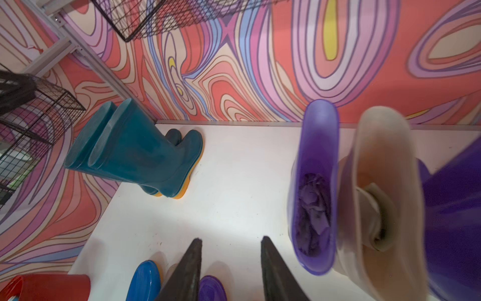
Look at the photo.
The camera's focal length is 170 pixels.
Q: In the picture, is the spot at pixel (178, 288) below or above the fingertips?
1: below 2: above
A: 1
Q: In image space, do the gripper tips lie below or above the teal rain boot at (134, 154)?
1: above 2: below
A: 2
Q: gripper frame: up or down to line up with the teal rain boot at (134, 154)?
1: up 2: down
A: 2
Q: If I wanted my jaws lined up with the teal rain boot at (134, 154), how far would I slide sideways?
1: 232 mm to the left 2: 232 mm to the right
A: 1
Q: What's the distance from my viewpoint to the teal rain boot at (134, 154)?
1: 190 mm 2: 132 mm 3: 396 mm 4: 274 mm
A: 3
